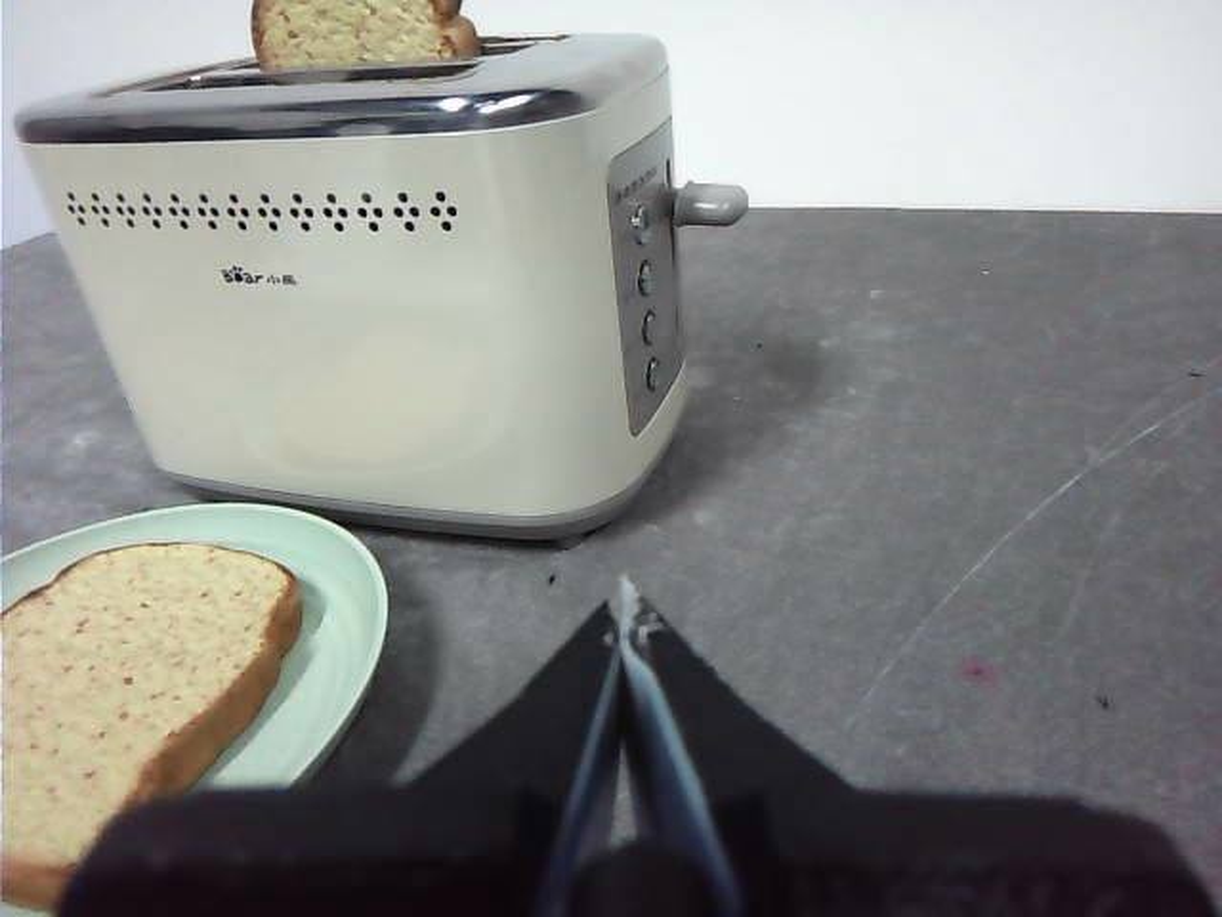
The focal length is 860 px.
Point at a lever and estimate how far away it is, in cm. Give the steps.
Position in the image: (707, 201)
Edges: (673, 204), (747, 204)
Apparent size = 747 - 673 = 74 px
True size ≈ 3.0 cm
Distance = focal length · true size / apparent size = 860 · 3.0 / 74 = 34.9 cm
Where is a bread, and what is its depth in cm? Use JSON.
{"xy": [123, 660], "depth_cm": 29.1}
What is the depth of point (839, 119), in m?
0.695
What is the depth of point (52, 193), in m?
0.324
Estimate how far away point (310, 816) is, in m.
0.055
